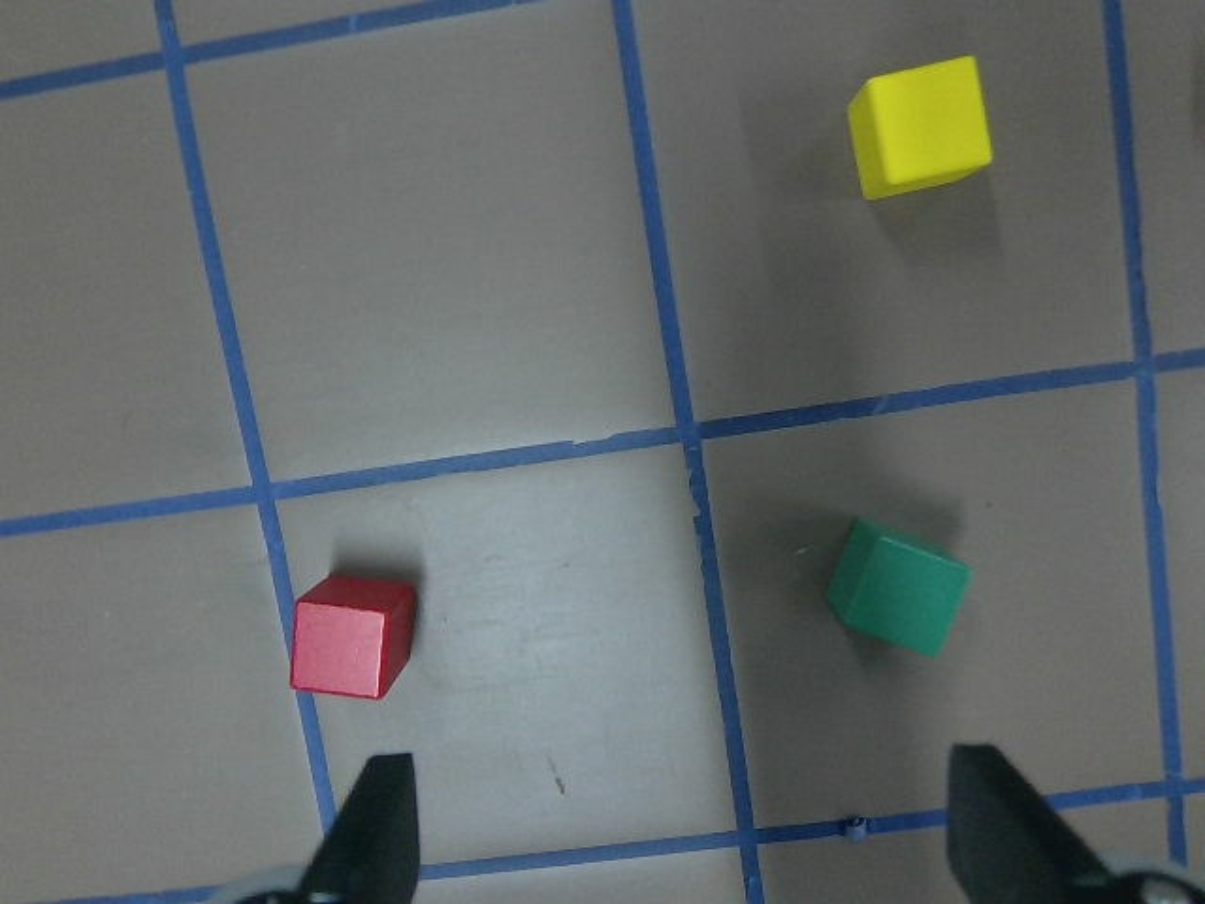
Query: Would the yellow cube at (917,121) mostly fit inside a crop of the image's right half?
Result: yes
Query: In a left-to-right scan of the image, is the red block at (353,622) met before or after the midpoint?
Result: before
Query: Would it be false to say the yellow cube at (917,121) is to the right of the red block at (353,622) from the camera's view?
Result: no
